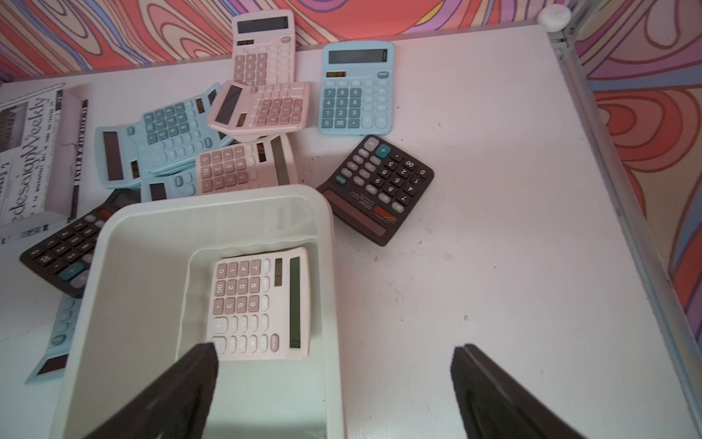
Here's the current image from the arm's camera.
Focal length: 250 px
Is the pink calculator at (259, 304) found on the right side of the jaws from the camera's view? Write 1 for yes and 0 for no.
0

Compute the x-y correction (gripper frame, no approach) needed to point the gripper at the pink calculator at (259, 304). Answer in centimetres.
left 10.2cm; down 13.8cm

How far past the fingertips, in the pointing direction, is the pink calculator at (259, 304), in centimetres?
about 16.7cm

